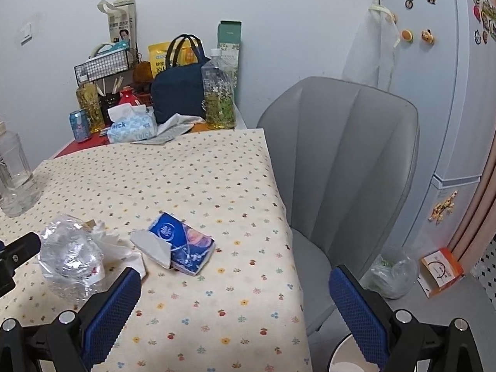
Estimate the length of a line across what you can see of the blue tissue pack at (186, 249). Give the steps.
Real size ≈ 7.6 cm
Endpoints: (149, 228), (207, 261)
Size in the image = √((207 - 149)² + (261 - 228)²) = 67 px
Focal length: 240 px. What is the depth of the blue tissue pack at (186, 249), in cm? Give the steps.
Depth = focal length × real size / size in the image = 240 × 7.6 / 67 = 27.2 cm
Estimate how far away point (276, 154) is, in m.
0.680
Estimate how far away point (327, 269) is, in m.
0.600
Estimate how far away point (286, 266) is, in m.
0.270
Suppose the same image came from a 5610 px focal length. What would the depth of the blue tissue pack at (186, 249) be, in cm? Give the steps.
Depth = focal length × real size / size in the image = 5610 × 7.6 / 67 = 636.4 cm
